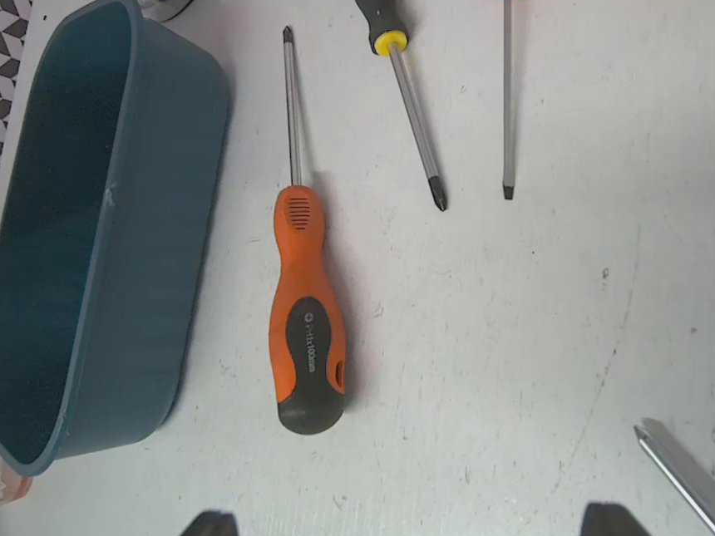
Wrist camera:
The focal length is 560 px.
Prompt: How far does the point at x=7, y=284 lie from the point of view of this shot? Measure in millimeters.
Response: Roughly 377 mm.

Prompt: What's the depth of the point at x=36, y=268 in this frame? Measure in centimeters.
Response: Roughly 39.1 cm.

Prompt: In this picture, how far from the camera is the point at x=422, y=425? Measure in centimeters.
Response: Roughly 21.2 cm.

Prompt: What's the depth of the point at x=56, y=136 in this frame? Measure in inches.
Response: 15.5 in from the camera.

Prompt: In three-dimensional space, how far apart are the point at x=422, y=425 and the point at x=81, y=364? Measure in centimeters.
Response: About 16.6 cm apart.

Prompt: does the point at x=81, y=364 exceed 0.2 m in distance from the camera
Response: yes

